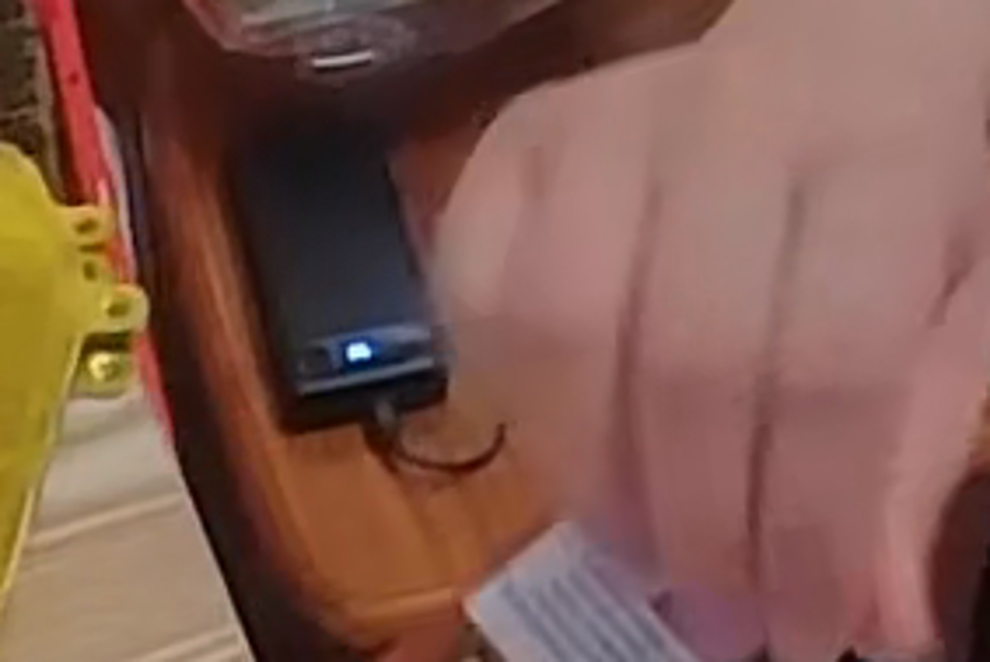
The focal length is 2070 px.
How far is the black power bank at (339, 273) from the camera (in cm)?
89.9
